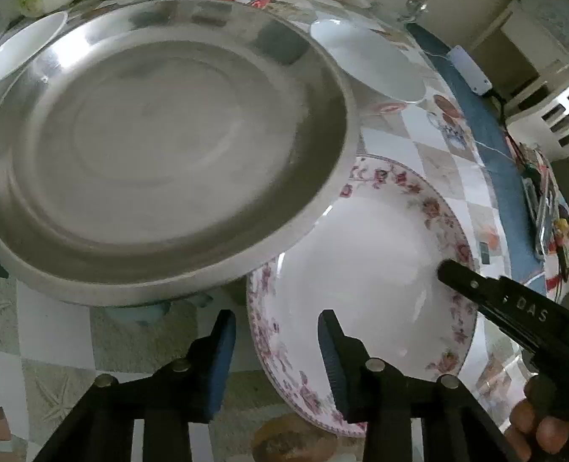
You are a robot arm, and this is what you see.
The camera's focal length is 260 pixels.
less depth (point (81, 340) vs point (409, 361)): point (81, 340)
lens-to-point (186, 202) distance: 125 mm
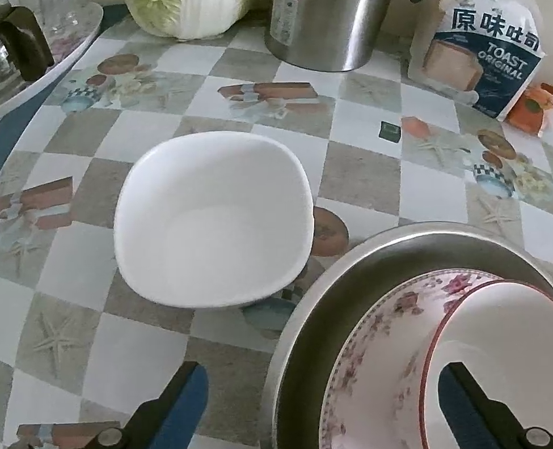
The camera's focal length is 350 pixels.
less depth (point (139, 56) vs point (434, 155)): point (434, 155)
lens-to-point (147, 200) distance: 211 mm
